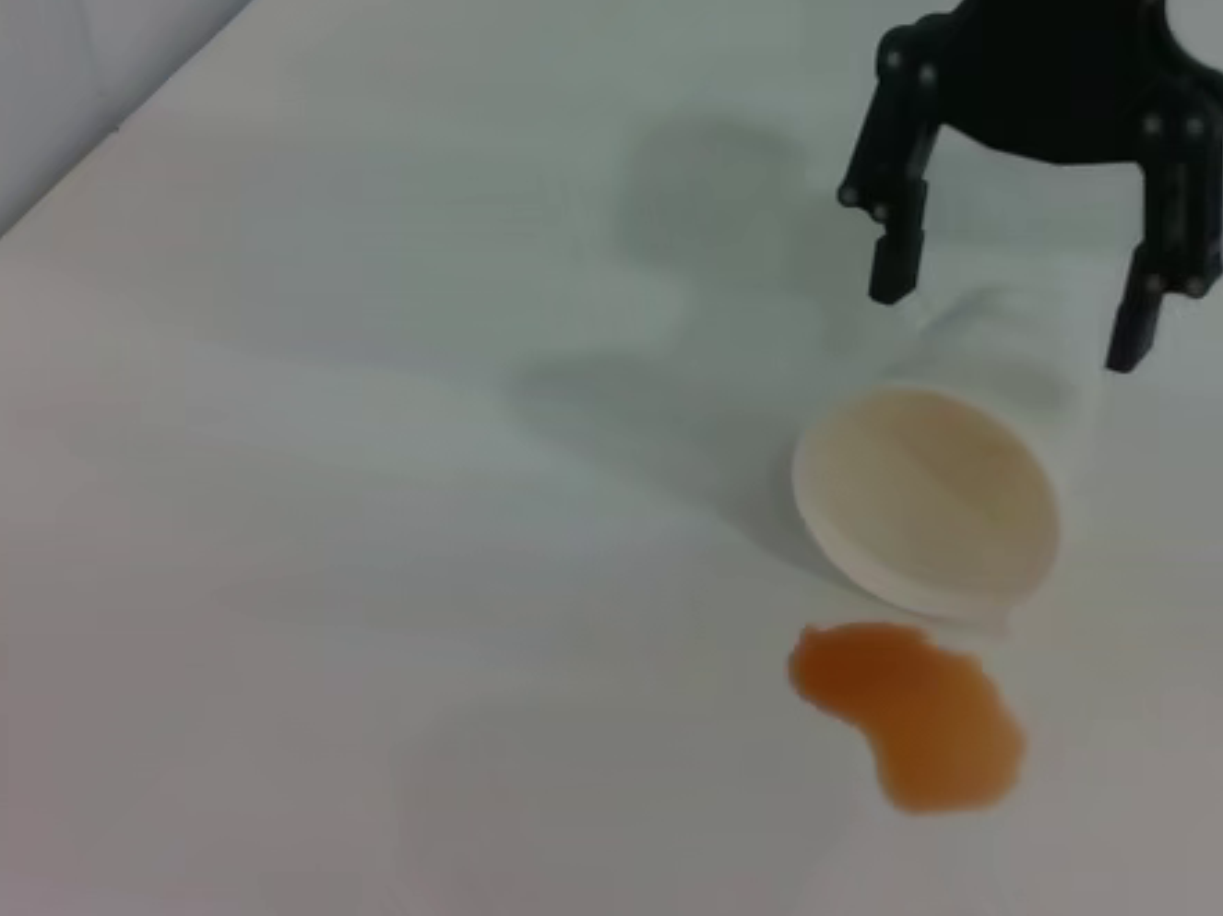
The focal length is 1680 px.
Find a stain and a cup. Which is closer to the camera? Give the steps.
Stain: at (947, 740), depth: about 42.8 cm
Cup: at (928, 482), depth: about 49.8 cm
Comparison: 42.8 < 49.8
Answer: stain
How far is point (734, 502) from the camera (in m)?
0.49
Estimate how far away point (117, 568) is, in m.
0.47
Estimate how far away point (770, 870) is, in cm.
39.6
